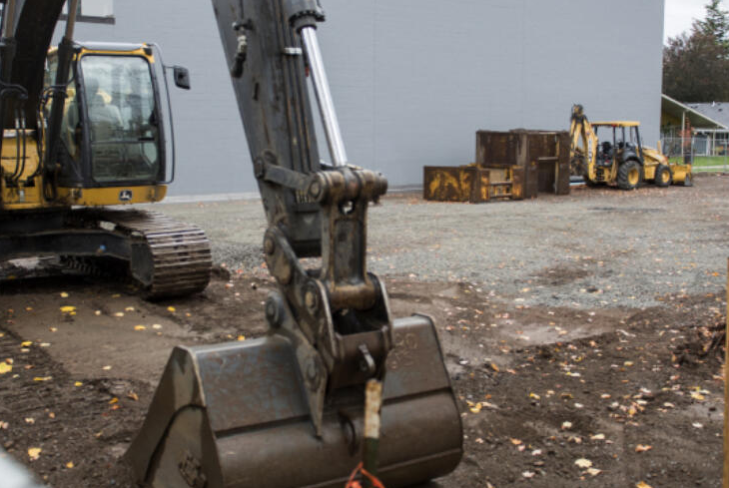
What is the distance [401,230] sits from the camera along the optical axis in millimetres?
16781

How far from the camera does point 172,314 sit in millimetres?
9115

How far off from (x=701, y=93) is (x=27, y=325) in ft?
236

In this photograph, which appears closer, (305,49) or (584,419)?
(305,49)

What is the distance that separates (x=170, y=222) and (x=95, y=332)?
7.43 feet

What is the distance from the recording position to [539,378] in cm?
705

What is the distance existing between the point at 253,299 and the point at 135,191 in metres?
1.85

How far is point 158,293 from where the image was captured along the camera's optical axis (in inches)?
371

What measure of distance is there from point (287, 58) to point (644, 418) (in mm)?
3609

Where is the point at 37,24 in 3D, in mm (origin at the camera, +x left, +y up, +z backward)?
(3254, 2186, -8379)

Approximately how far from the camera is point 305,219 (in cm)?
472

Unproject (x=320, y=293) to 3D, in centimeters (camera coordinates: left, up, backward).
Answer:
(21, -23, -399)

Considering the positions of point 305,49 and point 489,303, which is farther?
point 489,303

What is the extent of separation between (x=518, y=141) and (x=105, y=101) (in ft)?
57.3

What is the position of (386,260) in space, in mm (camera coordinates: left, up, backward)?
(-331, -250, -12754)

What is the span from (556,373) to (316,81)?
389cm

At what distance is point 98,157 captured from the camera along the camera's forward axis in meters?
9.50

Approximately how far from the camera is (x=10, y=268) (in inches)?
459

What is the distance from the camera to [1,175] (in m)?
9.37

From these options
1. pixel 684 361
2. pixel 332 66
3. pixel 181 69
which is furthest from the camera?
pixel 332 66

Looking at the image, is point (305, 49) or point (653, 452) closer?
point (305, 49)

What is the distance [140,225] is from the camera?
998 cm

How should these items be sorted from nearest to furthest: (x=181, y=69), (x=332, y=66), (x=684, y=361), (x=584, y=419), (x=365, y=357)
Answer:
1. (x=365, y=357)
2. (x=584, y=419)
3. (x=684, y=361)
4. (x=181, y=69)
5. (x=332, y=66)
